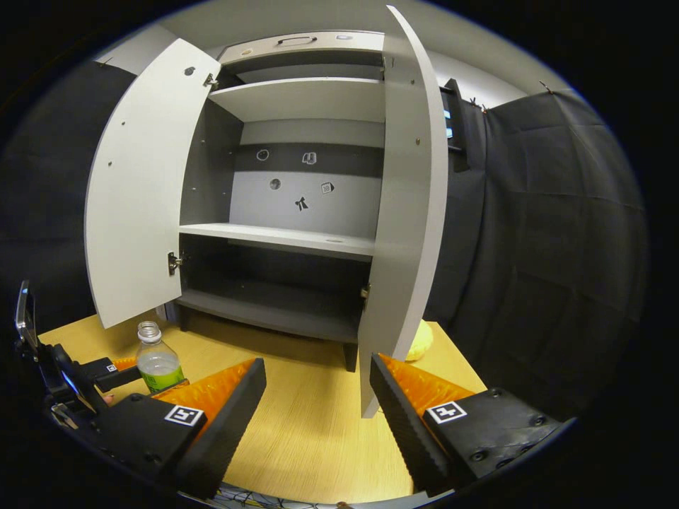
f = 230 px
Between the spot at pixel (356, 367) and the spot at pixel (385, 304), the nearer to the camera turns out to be the spot at pixel (385, 304).
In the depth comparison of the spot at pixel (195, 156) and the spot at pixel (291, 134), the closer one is the spot at pixel (195, 156).
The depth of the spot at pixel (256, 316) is fifty-two centimetres.
